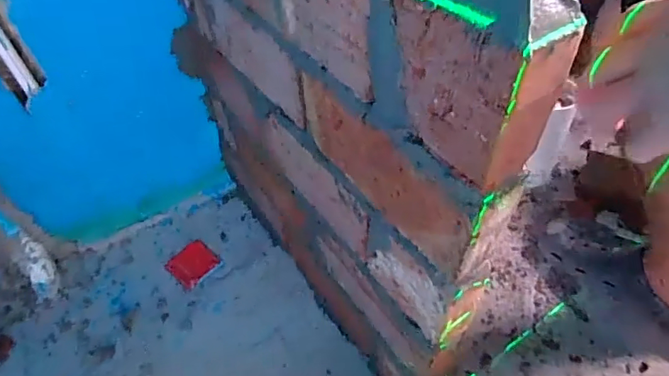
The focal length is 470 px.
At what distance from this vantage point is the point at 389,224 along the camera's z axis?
43.3cm

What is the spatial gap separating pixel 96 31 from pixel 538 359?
782 millimetres

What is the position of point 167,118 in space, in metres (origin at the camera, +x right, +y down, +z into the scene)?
(-0.287, -0.120, 0.788)

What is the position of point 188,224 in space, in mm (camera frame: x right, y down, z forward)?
(-270, 67, 856)

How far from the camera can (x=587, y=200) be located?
82.7cm

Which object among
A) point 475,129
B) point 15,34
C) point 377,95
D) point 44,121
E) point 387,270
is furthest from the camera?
point 44,121

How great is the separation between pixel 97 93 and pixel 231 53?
253 mm

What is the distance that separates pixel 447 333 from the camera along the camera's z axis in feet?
1.478

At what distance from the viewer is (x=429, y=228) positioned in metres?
0.372

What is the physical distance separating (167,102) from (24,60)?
0.706 feet

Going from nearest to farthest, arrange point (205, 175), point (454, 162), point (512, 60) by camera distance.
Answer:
point (512, 60), point (454, 162), point (205, 175)

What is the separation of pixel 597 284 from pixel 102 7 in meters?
0.839

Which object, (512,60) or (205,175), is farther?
(205,175)

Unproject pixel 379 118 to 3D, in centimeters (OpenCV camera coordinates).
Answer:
(3.4, -5.4, 36.0)

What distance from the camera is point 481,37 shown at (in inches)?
9.36

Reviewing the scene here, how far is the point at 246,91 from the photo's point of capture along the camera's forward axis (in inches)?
24.15

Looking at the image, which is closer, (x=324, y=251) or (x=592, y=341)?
(x=324, y=251)

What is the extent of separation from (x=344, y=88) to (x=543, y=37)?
0.183 meters

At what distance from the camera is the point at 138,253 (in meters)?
0.812

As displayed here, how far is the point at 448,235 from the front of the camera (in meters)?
0.352

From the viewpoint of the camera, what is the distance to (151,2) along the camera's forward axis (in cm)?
65.7

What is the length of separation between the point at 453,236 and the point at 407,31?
15.2 cm

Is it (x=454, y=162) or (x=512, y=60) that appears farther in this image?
(x=454, y=162)
